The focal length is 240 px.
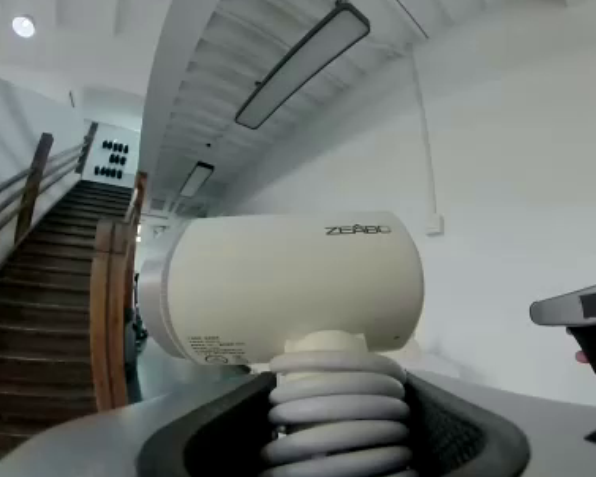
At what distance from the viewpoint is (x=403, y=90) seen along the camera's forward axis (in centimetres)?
126.6

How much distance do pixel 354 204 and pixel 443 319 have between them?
33.92 inches

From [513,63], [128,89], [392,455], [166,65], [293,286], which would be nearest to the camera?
[392,455]

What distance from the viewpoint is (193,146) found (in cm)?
267.7

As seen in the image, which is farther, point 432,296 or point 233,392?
point 432,296

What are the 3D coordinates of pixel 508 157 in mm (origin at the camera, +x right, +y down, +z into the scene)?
(873, -367, 766)

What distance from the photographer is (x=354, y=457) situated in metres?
0.059

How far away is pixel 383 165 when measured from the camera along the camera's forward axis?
133.4cm

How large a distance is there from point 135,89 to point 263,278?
600.8 centimetres

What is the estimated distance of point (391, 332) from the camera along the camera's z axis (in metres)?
0.100

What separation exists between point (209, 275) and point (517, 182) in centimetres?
114.3

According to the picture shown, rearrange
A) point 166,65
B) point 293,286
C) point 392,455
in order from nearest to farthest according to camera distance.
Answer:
point 392,455 < point 293,286 < point 166,65

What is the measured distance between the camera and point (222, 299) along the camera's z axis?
0.102 metres

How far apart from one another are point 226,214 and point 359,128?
8.225 feet

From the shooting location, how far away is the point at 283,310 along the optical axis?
0.326ft

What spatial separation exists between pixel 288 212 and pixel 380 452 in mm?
2086

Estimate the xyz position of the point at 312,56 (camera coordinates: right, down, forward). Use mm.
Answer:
(53, -980, 1122)

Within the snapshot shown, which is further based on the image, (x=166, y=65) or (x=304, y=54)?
(x=166, y=65)

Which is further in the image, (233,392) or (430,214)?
(430,214)

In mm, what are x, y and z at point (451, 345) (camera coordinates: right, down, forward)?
(668, 468, 858)

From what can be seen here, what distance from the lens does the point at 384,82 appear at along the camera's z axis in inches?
55.19

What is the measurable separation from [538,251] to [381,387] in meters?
1.027

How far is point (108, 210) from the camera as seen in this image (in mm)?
3530
